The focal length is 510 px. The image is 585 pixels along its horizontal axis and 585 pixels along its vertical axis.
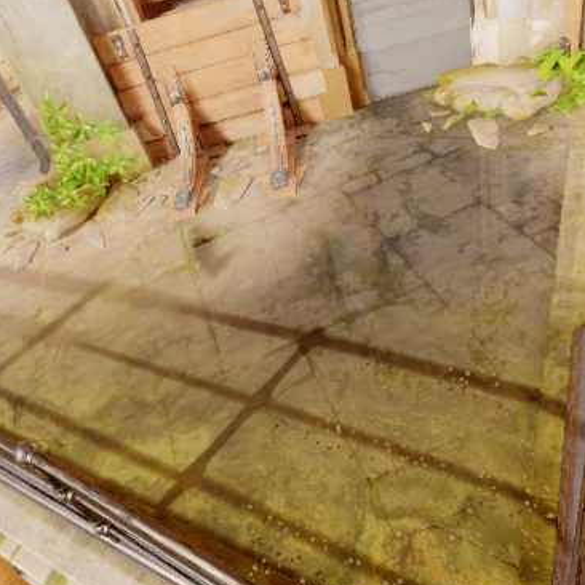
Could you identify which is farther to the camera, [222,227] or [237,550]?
[222,227]

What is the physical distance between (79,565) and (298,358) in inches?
66.8

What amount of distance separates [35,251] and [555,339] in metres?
4.86

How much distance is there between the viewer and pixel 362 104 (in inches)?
228

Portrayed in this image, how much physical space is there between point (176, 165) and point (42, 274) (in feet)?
6.45

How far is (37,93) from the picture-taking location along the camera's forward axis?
17.2 ft

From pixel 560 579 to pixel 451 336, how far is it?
137 centimetres

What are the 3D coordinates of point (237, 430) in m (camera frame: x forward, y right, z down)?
(3.29, -0.36, 0.83)

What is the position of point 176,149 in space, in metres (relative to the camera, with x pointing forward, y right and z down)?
(5.97, -1.43, -1.76)

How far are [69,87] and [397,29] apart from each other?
363 cm

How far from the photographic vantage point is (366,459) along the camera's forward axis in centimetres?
299

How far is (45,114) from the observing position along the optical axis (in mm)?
5385

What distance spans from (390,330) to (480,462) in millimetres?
976

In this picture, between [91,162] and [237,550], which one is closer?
[237,550]

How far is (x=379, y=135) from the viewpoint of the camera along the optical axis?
5.29 meters

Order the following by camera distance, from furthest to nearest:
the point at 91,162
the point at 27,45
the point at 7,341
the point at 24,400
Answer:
the point at 91,162, the point at 27,45, the point at 7,341, the point at 24,400

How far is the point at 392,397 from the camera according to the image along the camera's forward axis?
320 centimetres

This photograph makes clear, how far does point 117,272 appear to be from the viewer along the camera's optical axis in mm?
4720

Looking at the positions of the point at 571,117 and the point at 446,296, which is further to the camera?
the point at 571,117

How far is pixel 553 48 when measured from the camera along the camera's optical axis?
5.05 meters

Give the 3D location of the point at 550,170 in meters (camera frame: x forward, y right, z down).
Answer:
(4.26, 2.09, -1.03)

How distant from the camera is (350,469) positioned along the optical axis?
297 cm

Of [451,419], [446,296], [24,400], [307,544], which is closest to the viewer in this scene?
[307,544]
